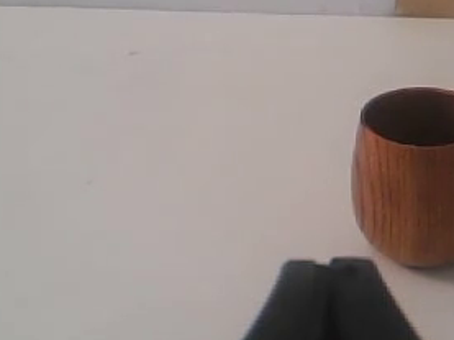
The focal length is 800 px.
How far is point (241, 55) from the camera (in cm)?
65.9
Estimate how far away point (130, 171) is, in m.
0.507
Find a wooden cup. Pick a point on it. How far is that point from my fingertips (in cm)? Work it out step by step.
Where the fingertips would meet: pixel (324, 304), depth ≈ 12.0 cm
Wooden cup: pixel (423, 156), depth ≈ 39.1 cm
Ahead = object depth − fingertip depth = 39.1 − 12.0 = 27.1 cm
Right of the fingertips ≈ 5.2 cm
Down from the fingertips ≈ 0.1 cm
Straight-line distance = √(ahead² + right² + down²) = √(27.1² + 5.2² + 0.1²) = 27.6 cm
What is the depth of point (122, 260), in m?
0.432
